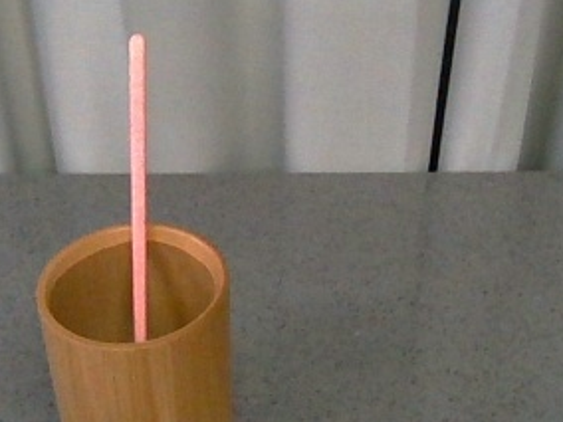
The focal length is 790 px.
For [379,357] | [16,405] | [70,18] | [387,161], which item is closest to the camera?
[16,405]

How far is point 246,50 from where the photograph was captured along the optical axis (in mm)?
633

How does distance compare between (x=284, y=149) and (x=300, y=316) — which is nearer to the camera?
(x=300, y=316)

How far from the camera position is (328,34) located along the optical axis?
58.6 cm

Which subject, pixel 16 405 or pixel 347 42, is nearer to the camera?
pixel 16 405

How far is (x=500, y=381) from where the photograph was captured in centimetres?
46.8

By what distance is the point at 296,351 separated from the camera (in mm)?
485

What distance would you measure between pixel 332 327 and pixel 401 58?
21.9 centimetres

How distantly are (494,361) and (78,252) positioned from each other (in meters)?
0.262

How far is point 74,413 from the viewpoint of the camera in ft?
1.103

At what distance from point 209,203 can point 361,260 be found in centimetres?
13.1

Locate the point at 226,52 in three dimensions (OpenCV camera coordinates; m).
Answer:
(-0.044, -0.127, 0.621)

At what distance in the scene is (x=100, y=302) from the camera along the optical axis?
0.369m

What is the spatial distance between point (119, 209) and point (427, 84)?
259 millimetres

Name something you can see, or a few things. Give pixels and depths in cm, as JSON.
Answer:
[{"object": "holder", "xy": [139, 387], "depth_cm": 31.4}]

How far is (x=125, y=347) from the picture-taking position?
0.304 meters

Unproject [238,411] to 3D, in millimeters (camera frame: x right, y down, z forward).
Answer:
(-24, 110, 444)

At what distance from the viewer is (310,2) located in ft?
1.874
